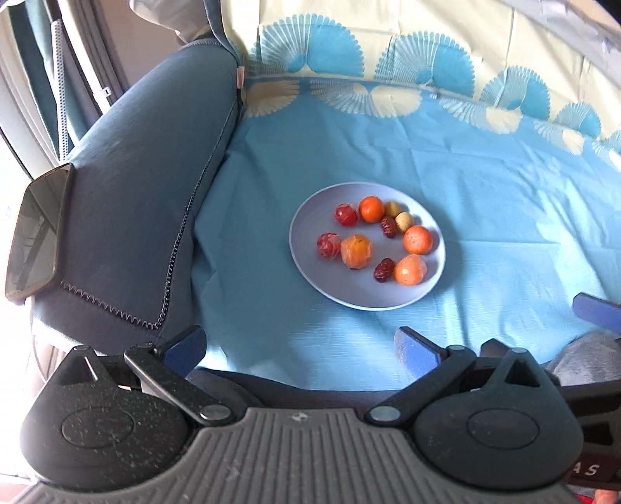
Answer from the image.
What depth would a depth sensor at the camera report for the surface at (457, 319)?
About 0.301 meters.
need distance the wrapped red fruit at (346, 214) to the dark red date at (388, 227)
About 0.057 meters.
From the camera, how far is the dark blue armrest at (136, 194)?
About 0.270 meters.
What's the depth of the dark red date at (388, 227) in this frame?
About 0.362 meters.
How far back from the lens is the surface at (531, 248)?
About 0.349 meters.
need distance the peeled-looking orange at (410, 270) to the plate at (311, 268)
About 0.115 meters.
